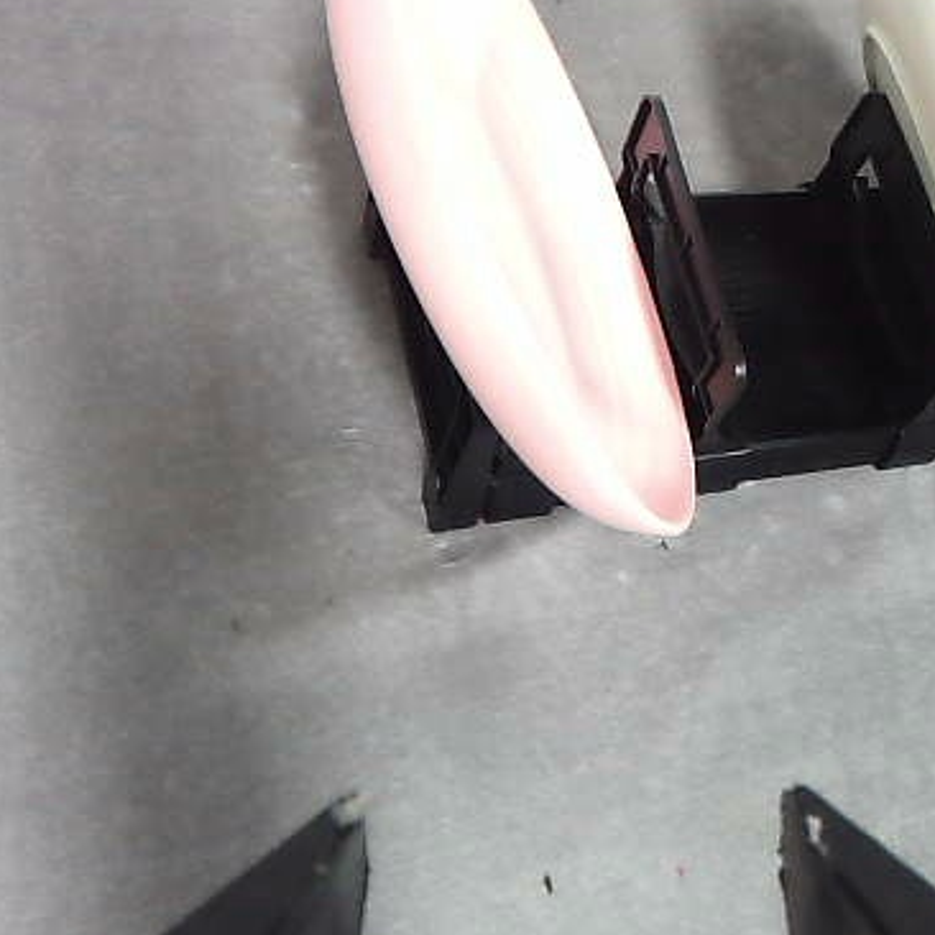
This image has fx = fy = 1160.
What is the vertical displacement of the pink plate near (435, 83) from the gripper axis in the gripper's frame, in inches?
up 3.0

how far ahead of the gripper tips is the pink plate near (435, 83) along its axis
(Unit: inches) Just the number.
6.1

quick check: the pink plate near (435, 83) left or right of the tool tip
left

how far the black rack near (816, 312) from gripper fingers
(Unit: inches) Just the number.
13.9

